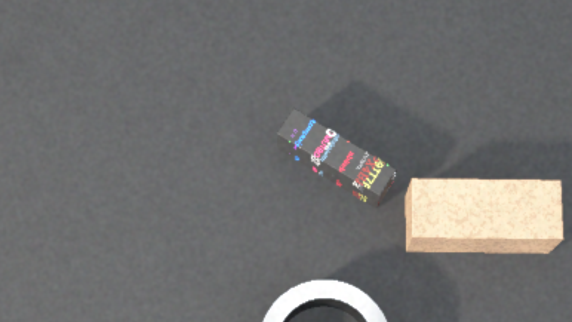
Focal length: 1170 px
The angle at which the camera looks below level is 74°.
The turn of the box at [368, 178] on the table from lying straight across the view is 32°.
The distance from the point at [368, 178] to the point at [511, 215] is 11.6 centimetres.
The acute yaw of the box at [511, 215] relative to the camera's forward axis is 86°.
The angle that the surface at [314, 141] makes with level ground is 0°.
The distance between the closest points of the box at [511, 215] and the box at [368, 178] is 1.5 centimetres.
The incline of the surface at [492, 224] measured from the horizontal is 0°.
